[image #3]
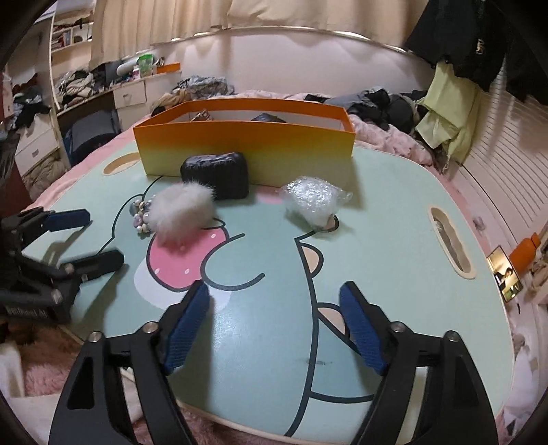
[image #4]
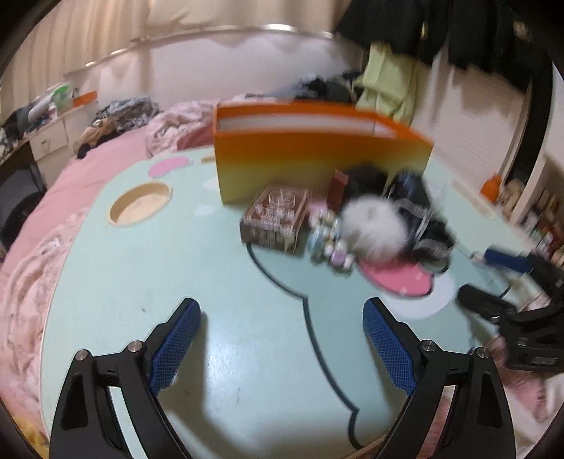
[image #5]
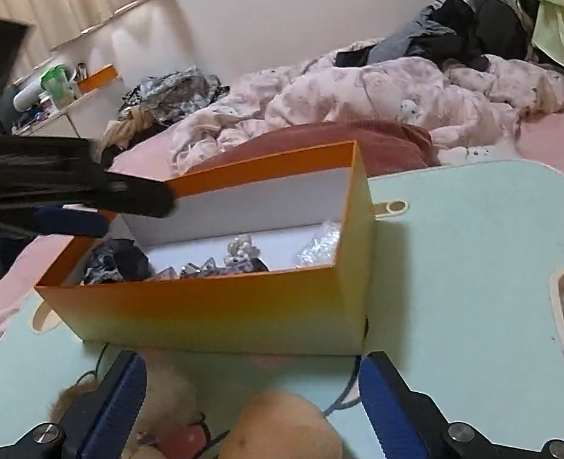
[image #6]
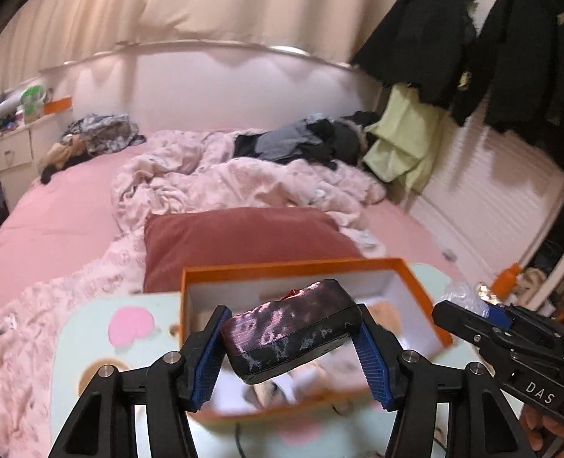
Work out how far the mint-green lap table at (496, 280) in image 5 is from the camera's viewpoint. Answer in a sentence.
The scene depth at the mint-green lap table at (496, 280) in image 5 is 20.9 centimeters.
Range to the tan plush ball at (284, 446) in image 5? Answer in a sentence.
The tan plush ball at (284, 446) in image 5 lies at roughly 13.1 centimeters from the camera.
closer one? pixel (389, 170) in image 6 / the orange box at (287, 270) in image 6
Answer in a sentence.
Between pixel (389, 170) in image 6 and the orange box at (287, 270) in image 6, the one closer to the camera is the orange box at (287, 270) in image 6.
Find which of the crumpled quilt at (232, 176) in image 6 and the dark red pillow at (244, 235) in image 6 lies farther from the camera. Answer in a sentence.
Looking at the crumpled quilt at (232, 176) in image 6 and the dark red pillow at (244, 235) in image 6, the one further back is the crumpled quilt.
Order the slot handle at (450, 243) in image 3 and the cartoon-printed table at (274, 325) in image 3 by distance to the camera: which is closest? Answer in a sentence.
Between the slot handle at (450, 243) in image 3 and the cartoon-printed table at (274, 325) in image 3, the lens is nearest to the cartoon-printed table.
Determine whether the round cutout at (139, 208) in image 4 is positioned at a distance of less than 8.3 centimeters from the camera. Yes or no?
no
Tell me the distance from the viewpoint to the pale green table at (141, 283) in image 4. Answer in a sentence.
The distance between the lens and the pale green table at (141, 283) in image 4 is 12.4 centimeters.
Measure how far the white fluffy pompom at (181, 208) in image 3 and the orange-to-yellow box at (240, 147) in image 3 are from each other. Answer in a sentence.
The actual distance between the white fluffy pompom at (181, 208) in image 3 and the orange-to-yellow box at (240, 147) in image 3 is close to 8.1 centimeters.
